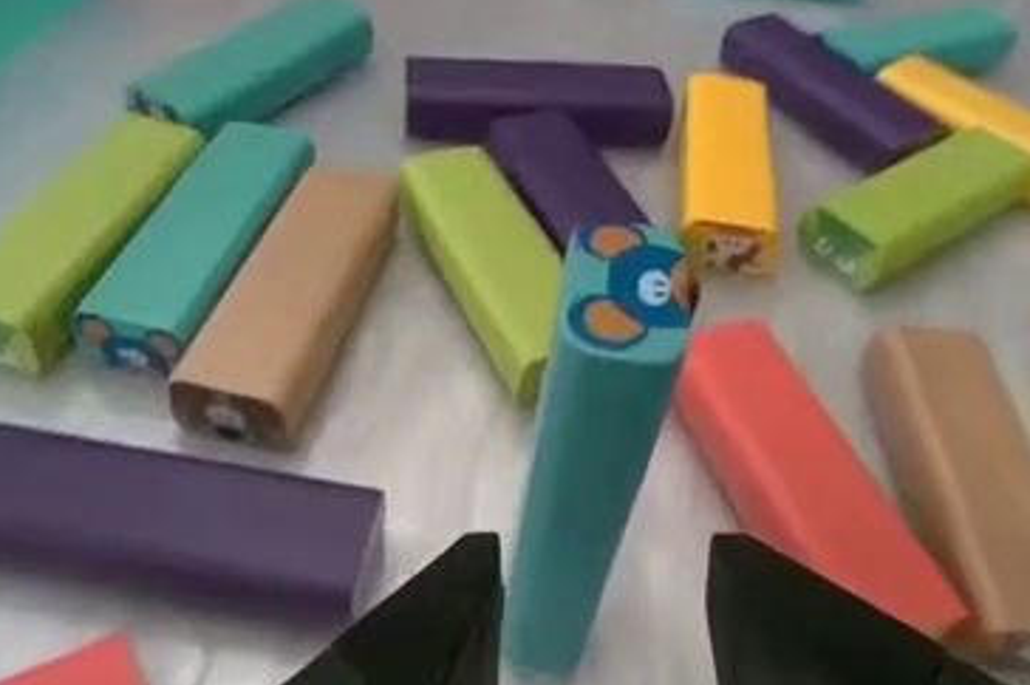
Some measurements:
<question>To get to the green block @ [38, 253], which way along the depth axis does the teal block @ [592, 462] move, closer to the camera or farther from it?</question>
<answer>farther</answer>
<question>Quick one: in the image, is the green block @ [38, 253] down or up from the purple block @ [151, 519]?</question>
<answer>up</answer>
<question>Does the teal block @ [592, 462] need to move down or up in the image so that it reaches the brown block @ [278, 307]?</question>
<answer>up</answer>
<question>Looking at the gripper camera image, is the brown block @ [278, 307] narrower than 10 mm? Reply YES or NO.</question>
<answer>NO.</answer>
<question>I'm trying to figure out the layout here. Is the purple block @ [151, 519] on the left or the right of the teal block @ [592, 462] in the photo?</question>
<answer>left</answer>
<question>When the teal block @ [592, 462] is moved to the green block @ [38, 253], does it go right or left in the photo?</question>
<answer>left</answer>
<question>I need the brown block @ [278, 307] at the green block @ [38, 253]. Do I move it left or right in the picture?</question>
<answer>left</answer>
